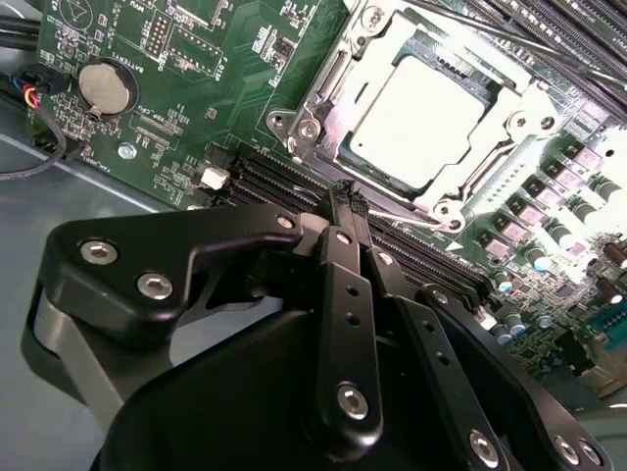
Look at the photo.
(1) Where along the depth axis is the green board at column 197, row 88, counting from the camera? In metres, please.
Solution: 0.156
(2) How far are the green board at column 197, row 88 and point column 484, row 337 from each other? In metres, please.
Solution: 0.138
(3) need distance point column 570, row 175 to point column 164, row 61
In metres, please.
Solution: 0.171
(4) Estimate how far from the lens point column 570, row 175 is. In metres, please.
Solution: 0.159
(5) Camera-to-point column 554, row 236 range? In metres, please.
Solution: 0.177
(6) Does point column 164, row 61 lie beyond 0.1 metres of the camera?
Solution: yes
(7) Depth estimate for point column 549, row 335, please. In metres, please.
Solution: 0.217
